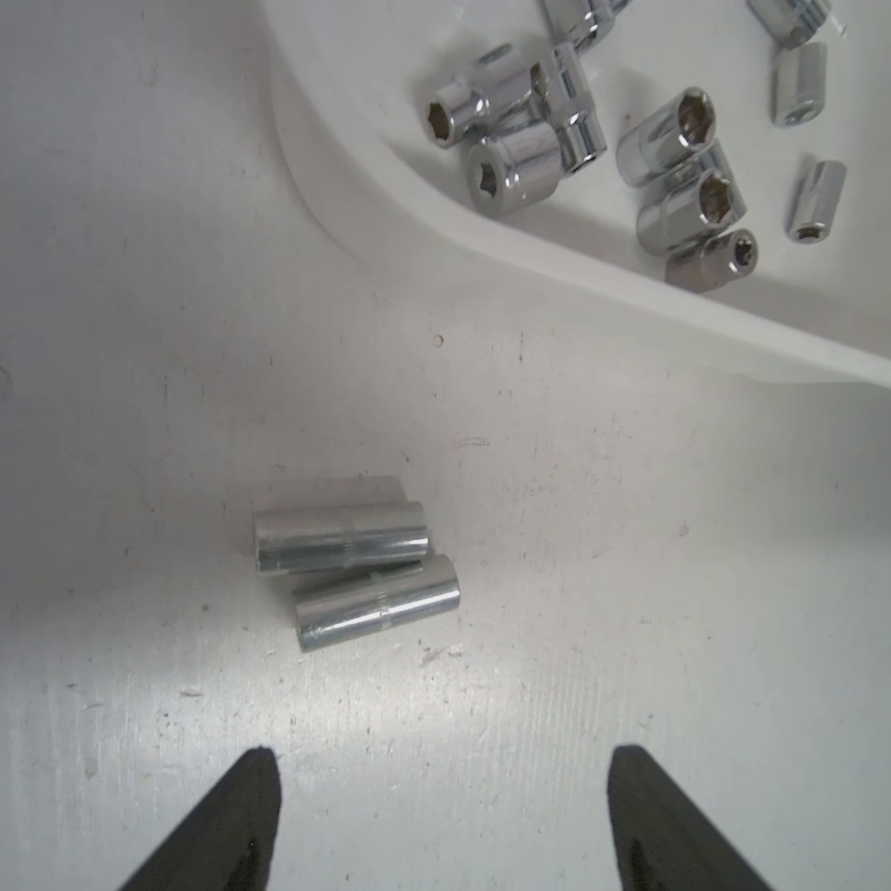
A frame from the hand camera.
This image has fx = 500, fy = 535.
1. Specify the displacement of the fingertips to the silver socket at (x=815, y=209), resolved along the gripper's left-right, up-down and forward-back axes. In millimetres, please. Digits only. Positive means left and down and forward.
-165, -85, 165
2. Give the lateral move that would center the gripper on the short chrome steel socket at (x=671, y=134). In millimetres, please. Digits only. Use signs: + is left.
-85
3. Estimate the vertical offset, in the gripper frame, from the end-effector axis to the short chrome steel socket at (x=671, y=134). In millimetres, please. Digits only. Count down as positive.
-106
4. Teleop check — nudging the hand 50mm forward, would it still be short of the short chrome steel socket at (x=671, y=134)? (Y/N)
Y
